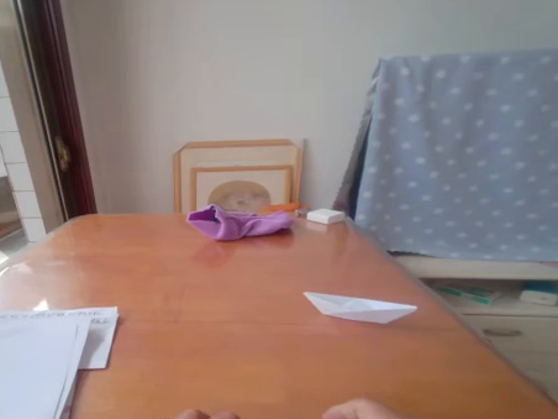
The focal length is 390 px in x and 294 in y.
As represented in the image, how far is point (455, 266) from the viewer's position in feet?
5.121

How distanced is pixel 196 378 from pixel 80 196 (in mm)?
1192

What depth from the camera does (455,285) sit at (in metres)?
1.651

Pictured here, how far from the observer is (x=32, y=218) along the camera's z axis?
1.342 m

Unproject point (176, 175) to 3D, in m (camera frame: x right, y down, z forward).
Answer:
(-0.402, -0.183, 1.574)

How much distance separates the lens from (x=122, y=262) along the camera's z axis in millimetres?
773

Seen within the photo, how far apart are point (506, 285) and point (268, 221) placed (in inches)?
42.66

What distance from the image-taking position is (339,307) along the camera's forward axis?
57.7cm

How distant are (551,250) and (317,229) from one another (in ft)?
3.226

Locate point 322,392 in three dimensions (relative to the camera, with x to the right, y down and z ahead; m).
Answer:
(0.049, 0.251, 0.399)

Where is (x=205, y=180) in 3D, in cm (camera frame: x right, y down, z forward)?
(-28.8, -15.1, 157.6)

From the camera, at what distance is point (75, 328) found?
1.463 ft

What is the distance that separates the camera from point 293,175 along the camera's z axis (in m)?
1.642

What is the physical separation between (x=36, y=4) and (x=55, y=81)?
23.9 centimetres

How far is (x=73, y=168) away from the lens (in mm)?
1301

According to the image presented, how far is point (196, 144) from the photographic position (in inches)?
61.16

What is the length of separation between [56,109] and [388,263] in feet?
3.755
